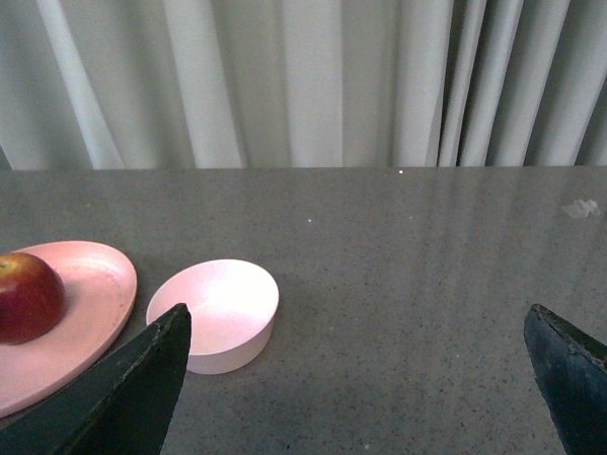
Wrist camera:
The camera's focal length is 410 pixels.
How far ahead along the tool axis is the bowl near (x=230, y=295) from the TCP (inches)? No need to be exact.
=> Approx. 10 inches
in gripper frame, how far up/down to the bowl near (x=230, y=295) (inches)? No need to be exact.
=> 8 inches down
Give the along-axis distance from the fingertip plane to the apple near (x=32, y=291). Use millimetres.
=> Approx. 213 millimetres
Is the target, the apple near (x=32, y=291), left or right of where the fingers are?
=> Left
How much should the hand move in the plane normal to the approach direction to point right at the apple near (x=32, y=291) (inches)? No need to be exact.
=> 11 inches left / 7 inches down
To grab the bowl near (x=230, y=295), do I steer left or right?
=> Left
